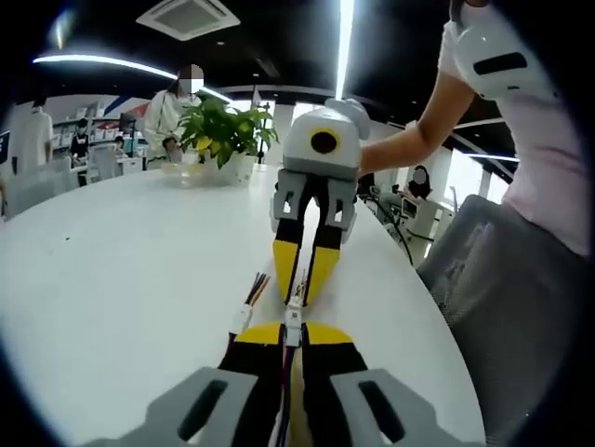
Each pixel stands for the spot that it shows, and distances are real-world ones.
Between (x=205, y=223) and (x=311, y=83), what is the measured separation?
4.87 m

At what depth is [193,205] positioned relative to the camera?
422 mm

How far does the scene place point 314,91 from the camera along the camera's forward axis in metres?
3.99

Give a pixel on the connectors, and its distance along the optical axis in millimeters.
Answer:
(294, 312), 132 millimeters

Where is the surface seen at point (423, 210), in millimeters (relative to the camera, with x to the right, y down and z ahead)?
(2292, -376, 2990)

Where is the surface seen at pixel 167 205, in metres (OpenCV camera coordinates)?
(-0.306, -0.063, 0.394)

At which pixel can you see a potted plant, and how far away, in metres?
(225,130), 0.562 metres

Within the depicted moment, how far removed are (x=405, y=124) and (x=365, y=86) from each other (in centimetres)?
179.2

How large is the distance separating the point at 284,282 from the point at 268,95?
233.23 inches

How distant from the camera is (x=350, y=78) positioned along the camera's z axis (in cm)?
307.9

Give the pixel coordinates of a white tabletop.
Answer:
[121,270]

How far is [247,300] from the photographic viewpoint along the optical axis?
17.9cm

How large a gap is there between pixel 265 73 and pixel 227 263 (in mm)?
4968

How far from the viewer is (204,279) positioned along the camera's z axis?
0.645ft

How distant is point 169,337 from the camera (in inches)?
4.62

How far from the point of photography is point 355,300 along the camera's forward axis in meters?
0.21

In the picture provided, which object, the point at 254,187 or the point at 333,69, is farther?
the point at 333,69

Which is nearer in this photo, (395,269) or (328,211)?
(328,211)

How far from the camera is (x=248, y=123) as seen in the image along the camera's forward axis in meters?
0.58
